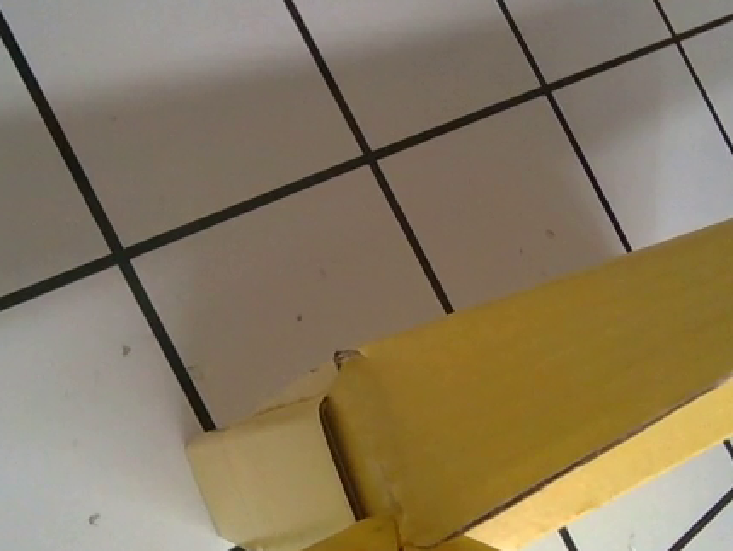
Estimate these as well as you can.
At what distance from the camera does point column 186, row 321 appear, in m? 0.221 m
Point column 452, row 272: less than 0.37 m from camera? Yes
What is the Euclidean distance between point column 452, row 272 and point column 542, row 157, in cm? 7.4 cm
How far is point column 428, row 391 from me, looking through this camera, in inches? 3.9 in
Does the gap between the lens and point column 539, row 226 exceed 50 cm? No
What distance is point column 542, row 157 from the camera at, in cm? 29.7 cm
